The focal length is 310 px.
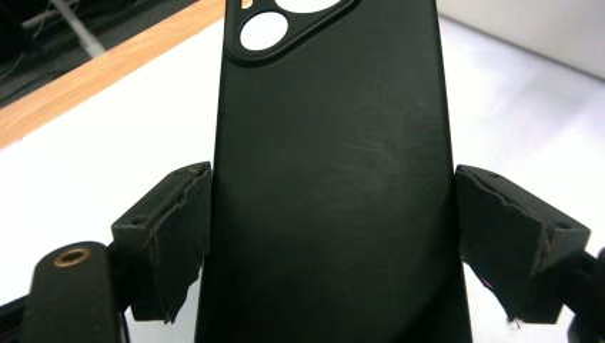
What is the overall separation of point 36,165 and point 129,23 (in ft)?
5.27

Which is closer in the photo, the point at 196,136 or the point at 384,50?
the point at 384,50

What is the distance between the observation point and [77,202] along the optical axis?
0.792ft

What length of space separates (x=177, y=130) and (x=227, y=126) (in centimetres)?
20.0

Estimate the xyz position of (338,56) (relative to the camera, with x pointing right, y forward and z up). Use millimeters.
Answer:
(11, 98, 36)

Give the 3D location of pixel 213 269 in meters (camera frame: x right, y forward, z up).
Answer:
(-0.024, 0.082, -0.026)

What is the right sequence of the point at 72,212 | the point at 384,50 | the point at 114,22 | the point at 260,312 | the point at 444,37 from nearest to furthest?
the point at 260,312, the point at 384,50, the point at 72,212, the point at 444,37, the point at 114,22

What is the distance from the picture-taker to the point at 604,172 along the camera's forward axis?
0.699ft

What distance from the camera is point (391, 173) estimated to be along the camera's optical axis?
8.6 centimetres

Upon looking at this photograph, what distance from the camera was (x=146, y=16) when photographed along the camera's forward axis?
1.56 meters

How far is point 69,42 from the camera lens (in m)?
1.50

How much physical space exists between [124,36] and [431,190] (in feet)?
5.86

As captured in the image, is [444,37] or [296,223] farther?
[444,37]

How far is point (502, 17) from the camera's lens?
273 millimetres

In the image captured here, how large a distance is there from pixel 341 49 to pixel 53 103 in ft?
1.22

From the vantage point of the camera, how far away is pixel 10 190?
25.4 centimetres

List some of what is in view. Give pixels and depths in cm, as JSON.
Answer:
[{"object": "case", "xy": [336, 143], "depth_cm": 8.9}]

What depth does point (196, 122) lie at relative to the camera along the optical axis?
0.903 ft
